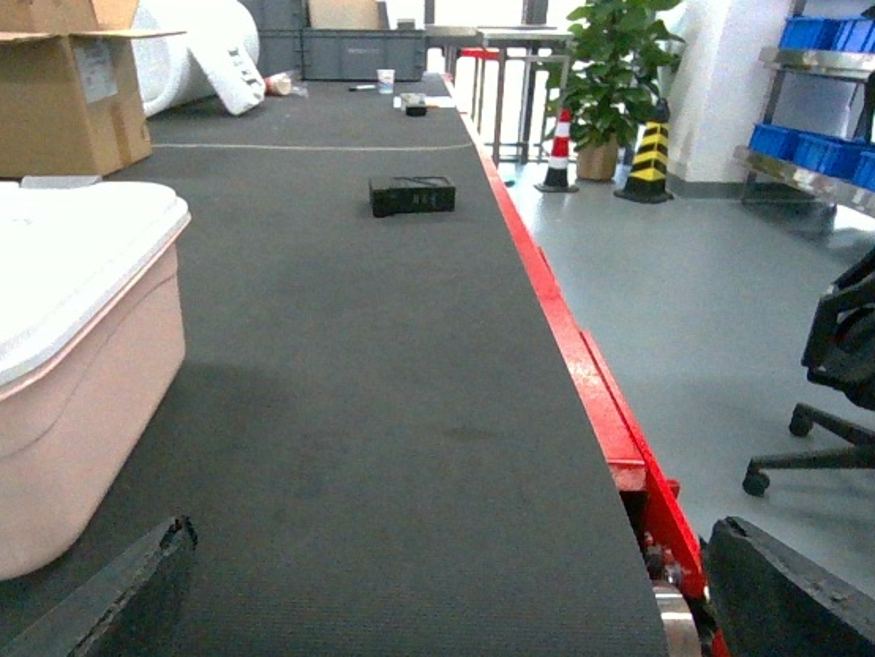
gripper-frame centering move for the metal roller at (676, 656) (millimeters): right 147 / down 228
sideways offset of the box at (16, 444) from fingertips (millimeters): left 196
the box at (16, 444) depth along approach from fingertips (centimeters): 17.8
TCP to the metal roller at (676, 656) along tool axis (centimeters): 15.2
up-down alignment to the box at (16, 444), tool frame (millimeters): down 108
